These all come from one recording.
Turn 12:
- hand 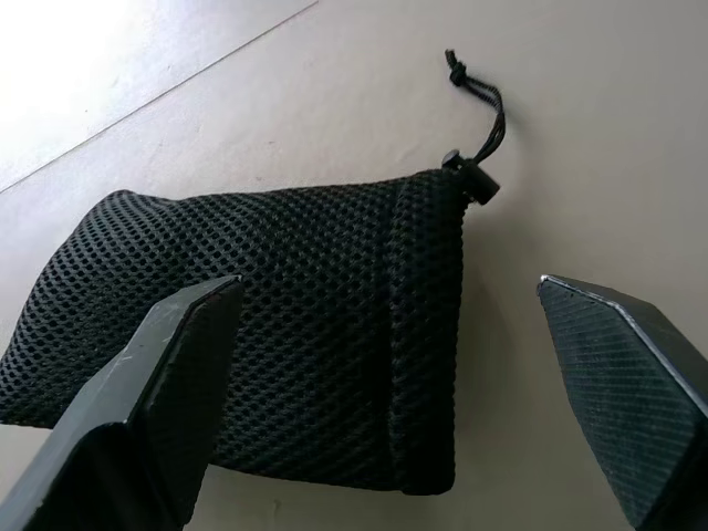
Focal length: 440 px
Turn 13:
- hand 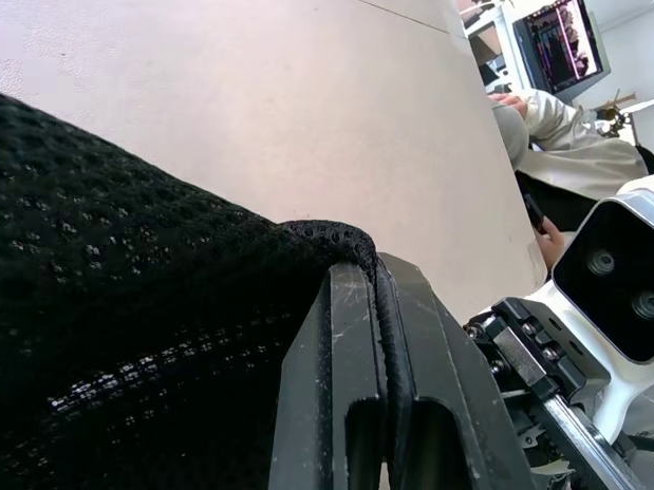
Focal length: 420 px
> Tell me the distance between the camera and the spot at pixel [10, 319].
6.3 centimetres
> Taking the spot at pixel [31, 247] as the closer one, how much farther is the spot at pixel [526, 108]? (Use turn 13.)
86.0 centimetres
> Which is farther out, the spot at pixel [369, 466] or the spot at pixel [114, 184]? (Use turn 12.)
the spot at pixel [114, 184]
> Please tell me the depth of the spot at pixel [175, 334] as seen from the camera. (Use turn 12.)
6.8 centimetres
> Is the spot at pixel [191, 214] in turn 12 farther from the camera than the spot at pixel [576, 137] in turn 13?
no
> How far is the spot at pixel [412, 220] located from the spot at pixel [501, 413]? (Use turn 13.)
27.5 centimetres
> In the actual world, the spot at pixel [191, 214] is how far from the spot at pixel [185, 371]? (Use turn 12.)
9.5 centimetres
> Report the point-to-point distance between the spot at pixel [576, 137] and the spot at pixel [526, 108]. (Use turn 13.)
19.2 centimetres
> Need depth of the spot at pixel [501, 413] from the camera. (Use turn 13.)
5.5 centimetres
